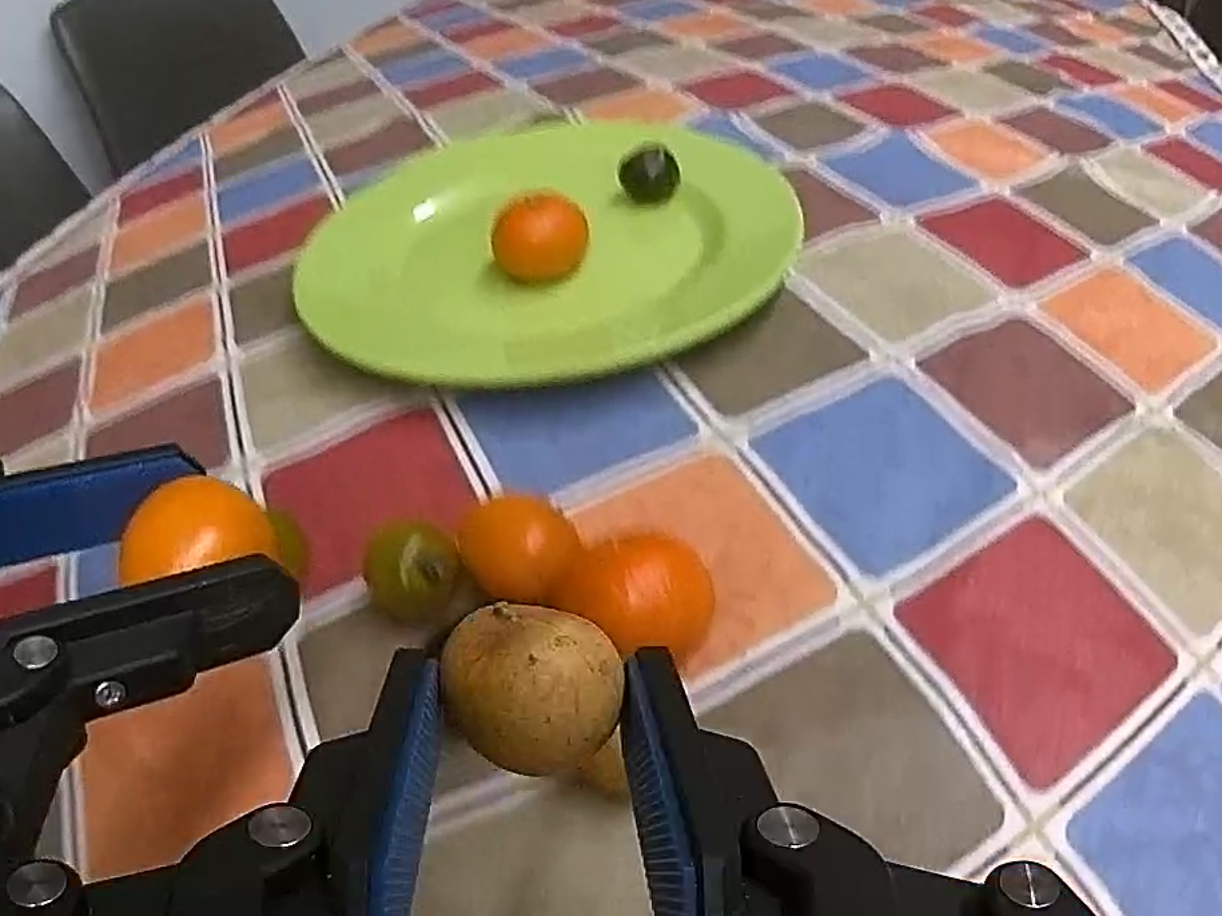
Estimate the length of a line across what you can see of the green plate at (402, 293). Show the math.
Real size ≈ 21.4 cm
Edge pixels: (293, 300), (798, 211)
Apparent size = √((798 - 293)² + (300 - 211)²) = 513 px
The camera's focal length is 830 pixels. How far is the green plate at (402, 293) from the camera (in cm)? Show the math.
Depth = focal length · real size / apparent size = 830 · 21.4 / 513 = 34.6 cm
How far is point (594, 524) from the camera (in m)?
0.243
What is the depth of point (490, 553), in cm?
21.2
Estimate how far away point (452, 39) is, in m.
0.684
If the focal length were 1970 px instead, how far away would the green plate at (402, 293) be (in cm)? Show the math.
Depth = focal length · real size / apparent size = 1970 · 21.4 / 513 = 82.2 cm
